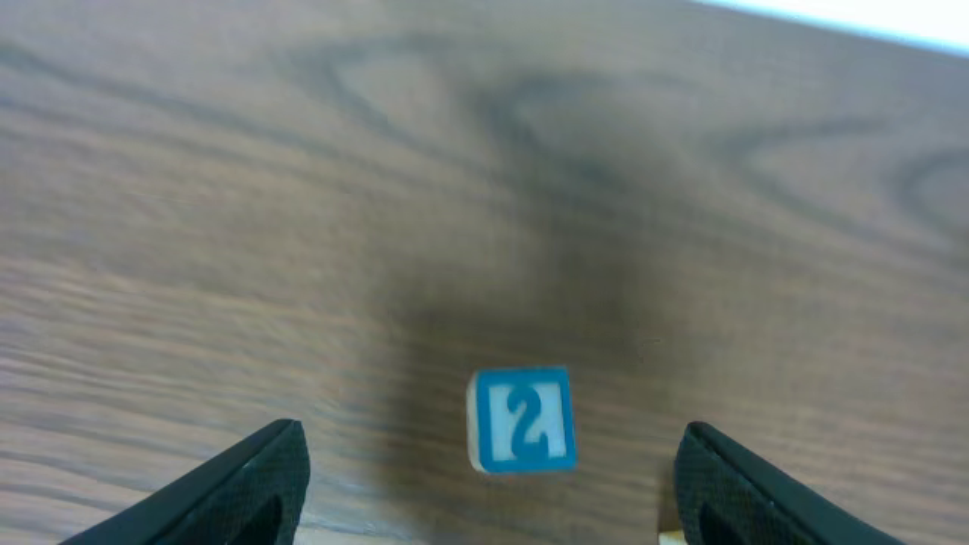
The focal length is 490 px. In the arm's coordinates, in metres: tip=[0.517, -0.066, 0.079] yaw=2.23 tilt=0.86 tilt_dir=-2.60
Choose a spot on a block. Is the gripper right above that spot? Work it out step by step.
Block: pixel (520, 398)
Where the gripper would land: (452, 460)
Offset right in the image ~ 0.018 m
Offset up in the image ~ 0.017 m
Image right, in the arm's axes = (cos(yaw), sin(yaw)) = (cos(2.23), sin(2.23)) = (-0.612, 0.790)
Image up, in the arm's axes = (-sin(yaw), cos(yaw)) = (-0.790, -0.612)
Move = offset right * image right + offset up * image up = 0.018 * (-0.612, 0.790) + 0.017 * (-0.790, -0.612) = (-0.024, 0.004) m
Goal = tip + move = (0.517, -0.066) + (-0.024, 0.004) = (0.493, -0.062) m
Distance to move = sqrt((-0.024)**2 + 0.004**2) = 0.024 m
Lined up (within 0.02 m)? 0.024 >= 0.02, so no
